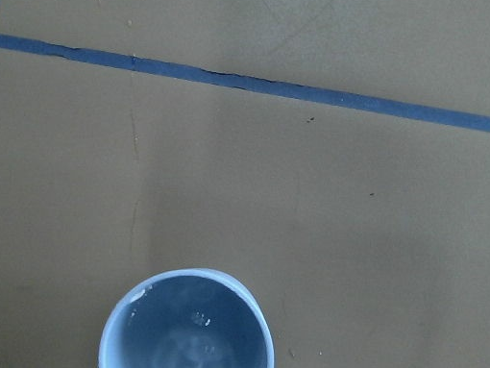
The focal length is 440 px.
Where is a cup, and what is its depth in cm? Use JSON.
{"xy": [186, 359], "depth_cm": 27.9}
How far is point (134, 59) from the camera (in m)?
0.311
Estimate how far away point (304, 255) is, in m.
0.298
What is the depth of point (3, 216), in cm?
31.3
